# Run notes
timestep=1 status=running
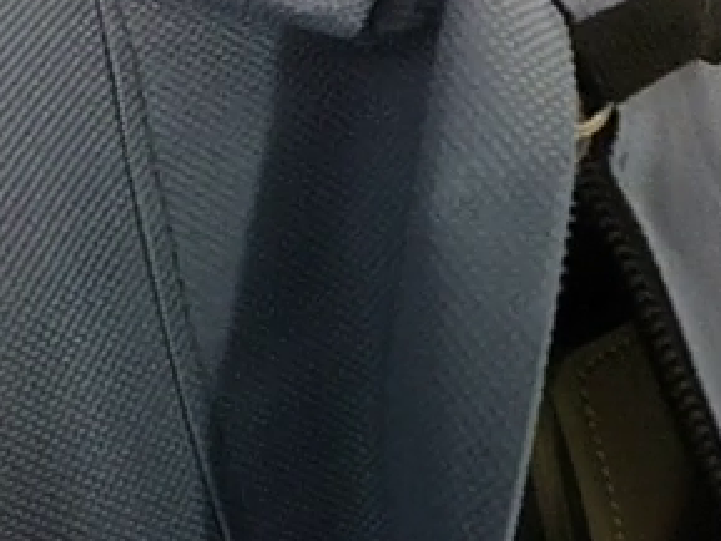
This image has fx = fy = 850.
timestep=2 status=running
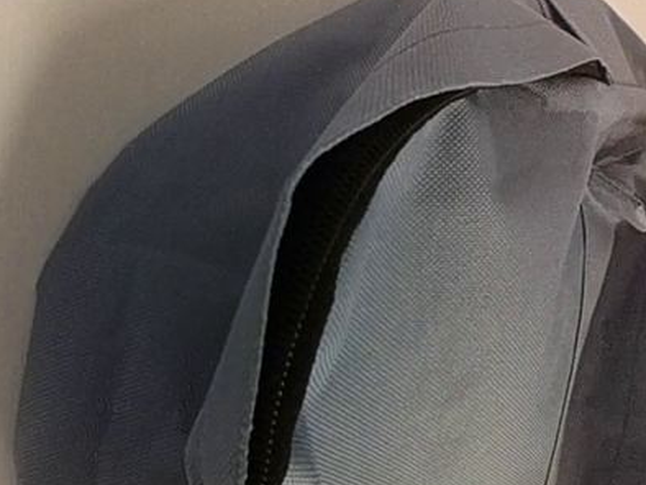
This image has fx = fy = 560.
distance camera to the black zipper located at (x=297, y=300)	8 cm
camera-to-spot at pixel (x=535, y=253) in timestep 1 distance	8 cm
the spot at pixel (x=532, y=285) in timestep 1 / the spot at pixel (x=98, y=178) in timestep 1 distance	5 cm
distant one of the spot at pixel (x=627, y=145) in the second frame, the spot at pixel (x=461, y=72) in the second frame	The spot at pixel (x=627, y=145) in the second frame
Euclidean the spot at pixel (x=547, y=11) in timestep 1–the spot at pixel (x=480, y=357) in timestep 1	4 cm
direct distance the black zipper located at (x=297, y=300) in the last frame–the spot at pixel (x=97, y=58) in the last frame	9 cm
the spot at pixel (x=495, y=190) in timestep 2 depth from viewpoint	14 cm
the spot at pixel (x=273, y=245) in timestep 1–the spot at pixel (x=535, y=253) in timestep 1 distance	4 cm
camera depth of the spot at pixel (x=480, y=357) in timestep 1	9 cm
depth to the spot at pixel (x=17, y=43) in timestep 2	12 cm
